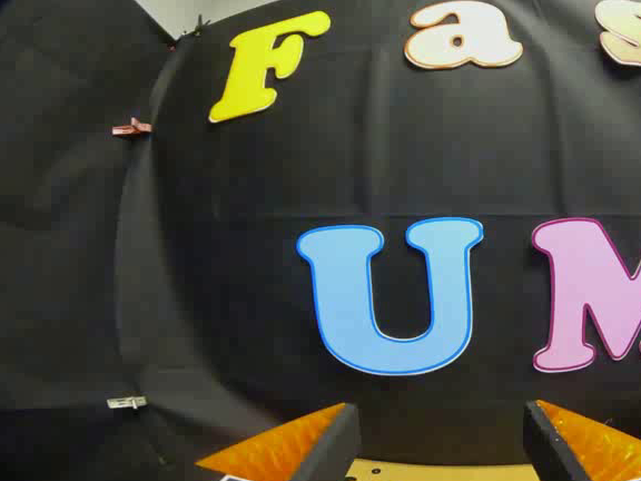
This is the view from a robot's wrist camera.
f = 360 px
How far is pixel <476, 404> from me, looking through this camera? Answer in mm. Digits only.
548
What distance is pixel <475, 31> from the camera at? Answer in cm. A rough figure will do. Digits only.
55
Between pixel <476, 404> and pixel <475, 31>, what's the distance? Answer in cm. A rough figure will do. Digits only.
83
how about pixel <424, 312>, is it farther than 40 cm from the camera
yes
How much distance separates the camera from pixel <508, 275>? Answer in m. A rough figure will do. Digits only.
0.53
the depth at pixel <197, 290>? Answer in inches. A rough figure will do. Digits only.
30
